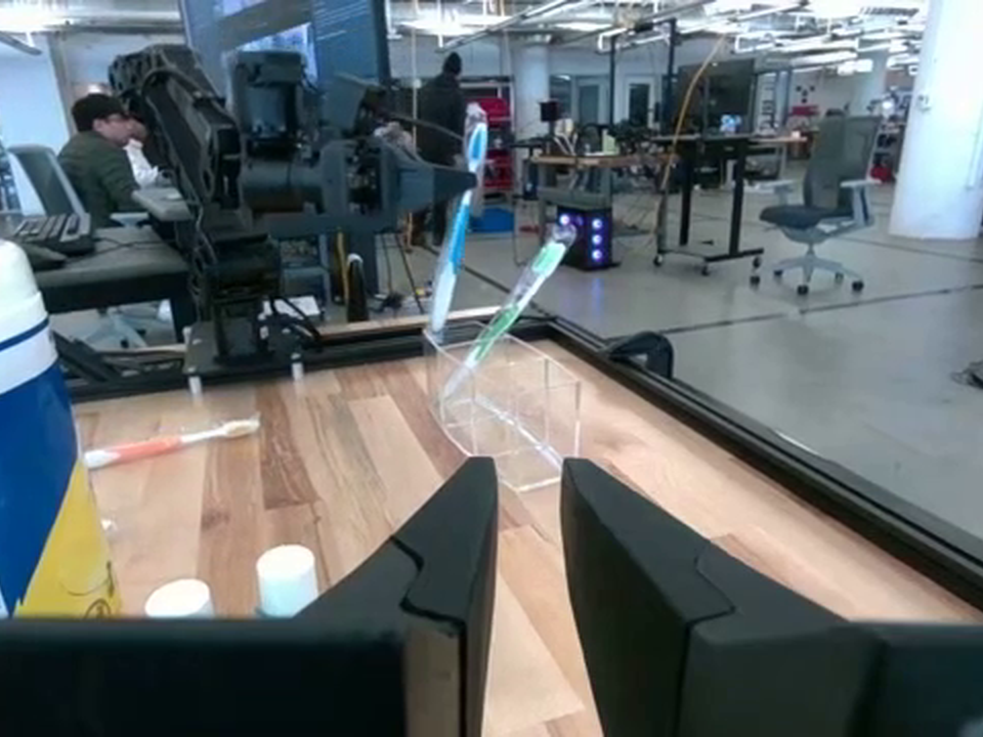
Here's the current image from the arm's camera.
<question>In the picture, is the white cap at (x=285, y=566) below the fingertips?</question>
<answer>Yep</answer>
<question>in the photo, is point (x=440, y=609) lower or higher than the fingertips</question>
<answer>Lower</answer>
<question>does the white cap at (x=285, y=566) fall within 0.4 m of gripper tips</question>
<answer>Yep</answer>
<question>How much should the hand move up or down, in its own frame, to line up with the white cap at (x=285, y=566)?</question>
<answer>0.108 m down</answer>
